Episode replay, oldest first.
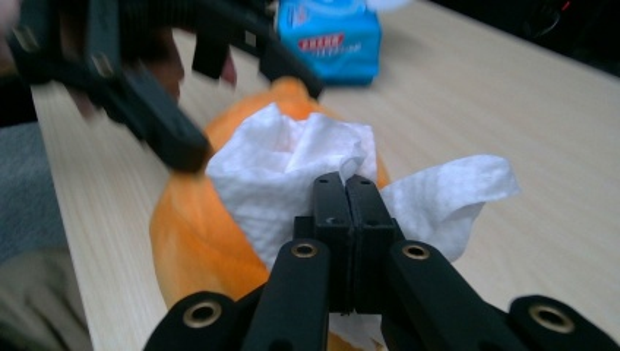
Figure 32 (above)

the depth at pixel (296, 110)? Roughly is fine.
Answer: around 6 inches
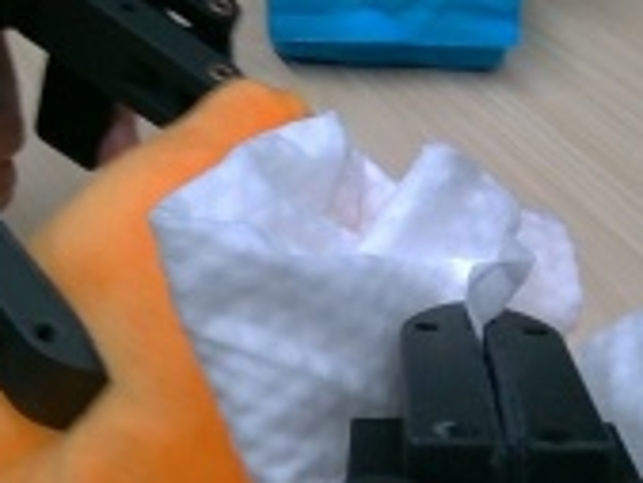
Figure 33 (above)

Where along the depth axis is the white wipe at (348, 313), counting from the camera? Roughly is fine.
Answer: around 4 inches
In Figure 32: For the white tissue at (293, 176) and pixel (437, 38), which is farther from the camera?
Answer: pixel (437, 38)
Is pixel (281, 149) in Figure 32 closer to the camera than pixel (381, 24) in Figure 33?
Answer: yep
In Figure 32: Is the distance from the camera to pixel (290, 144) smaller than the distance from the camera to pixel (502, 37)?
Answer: yep
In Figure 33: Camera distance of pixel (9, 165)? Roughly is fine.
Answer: around 9 inches
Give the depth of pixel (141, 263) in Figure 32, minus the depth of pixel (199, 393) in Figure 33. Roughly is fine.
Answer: 4 inches
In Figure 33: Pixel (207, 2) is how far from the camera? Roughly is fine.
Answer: around 8 inches
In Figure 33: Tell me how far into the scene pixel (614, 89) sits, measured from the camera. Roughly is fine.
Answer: around 15 inches
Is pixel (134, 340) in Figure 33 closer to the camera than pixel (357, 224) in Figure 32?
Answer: nope
